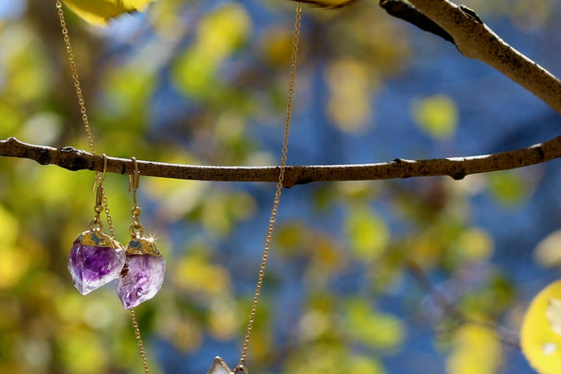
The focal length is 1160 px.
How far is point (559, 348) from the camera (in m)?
0.36
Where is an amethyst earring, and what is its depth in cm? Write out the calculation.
Location: (139, 260)
Edges: (135, 158), (141, 304)
Size in pixels = sqrt((141 - 135)**2 + (304 - 158)**2) = 146 px
True size ~ 4.8 cm
Depth = focal length * true size / size in pixels = 1160 * 4.8 / 146 = 38.1 cm
